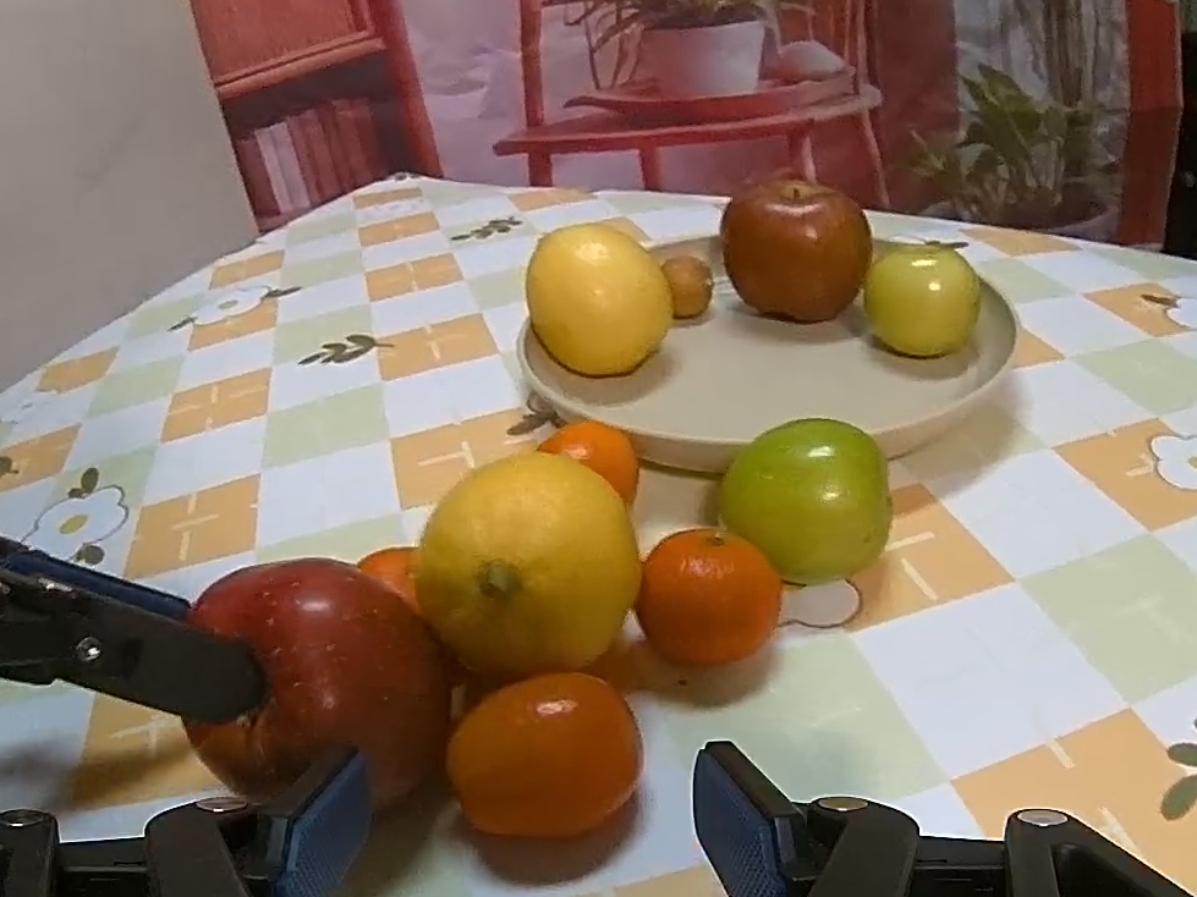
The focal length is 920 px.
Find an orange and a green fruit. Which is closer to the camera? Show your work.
Orange: at (542, 760), depth ≈ 18.4 cm
Green fruit: at (806, 495), depth ≈ 22.4 cm
Comparison: 18.4 < 22.4
Answer: orange
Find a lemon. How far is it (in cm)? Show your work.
Position in the image: (527, 556)
Endpoints: (415, 577), (638, 552)
Size in the image = √((638 − 415)² + (577 − 552)²) = 224 px
Physical size ≈ 5.0 cm
Distance from the camera = focal length × physical size ÷ size in the image = 920 × 5.0 ÷ 224 = 20.5 cm
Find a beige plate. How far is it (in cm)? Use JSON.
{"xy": [731, 374], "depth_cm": 34.7}
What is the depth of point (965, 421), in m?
0.300
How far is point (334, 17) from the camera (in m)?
0.811
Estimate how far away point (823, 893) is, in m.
0.077
